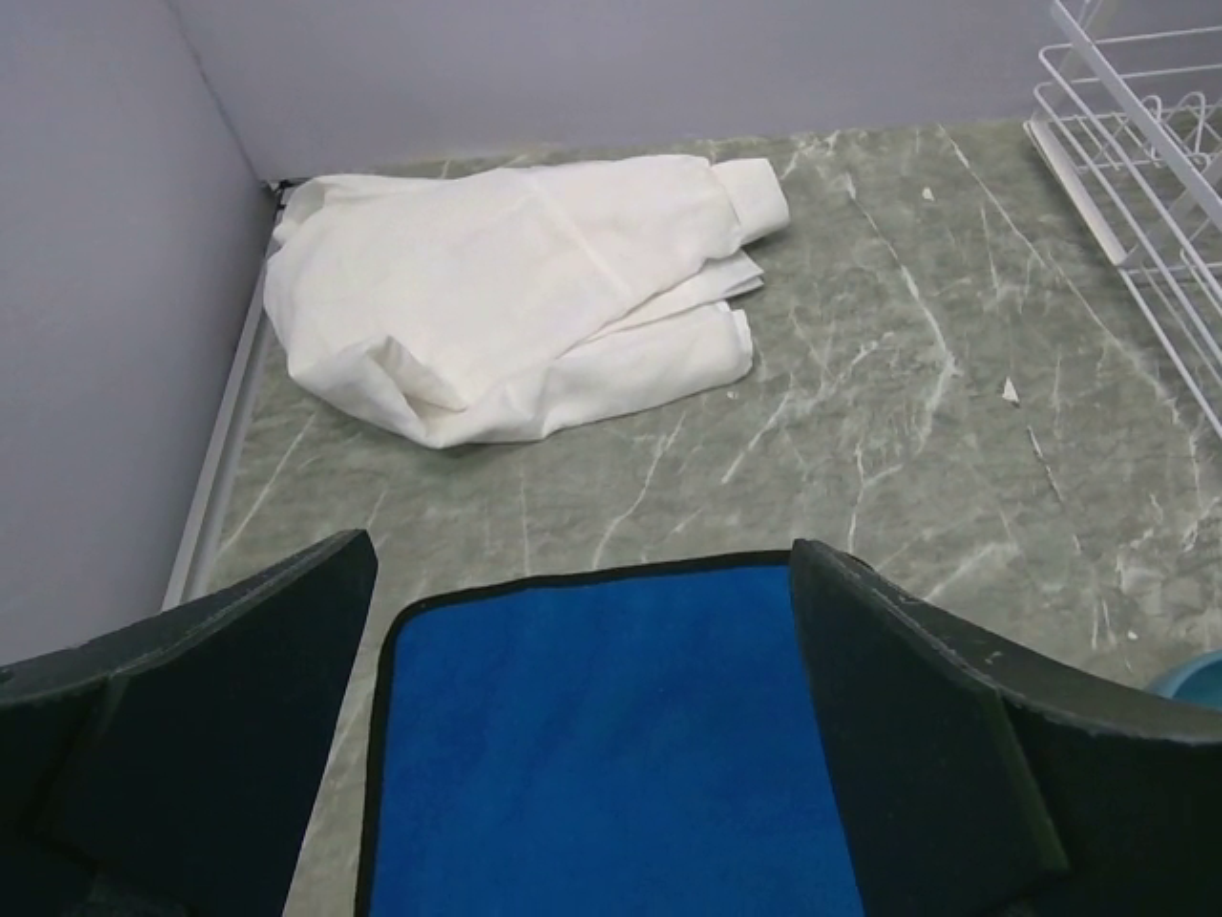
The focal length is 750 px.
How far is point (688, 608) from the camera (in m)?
0.407
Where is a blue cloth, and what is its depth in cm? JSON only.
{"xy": [600, 746], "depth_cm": 37.2}
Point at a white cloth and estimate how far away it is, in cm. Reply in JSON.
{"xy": [503, 304], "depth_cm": 51.8}
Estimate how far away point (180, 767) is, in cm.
8.4
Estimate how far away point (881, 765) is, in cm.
9.8
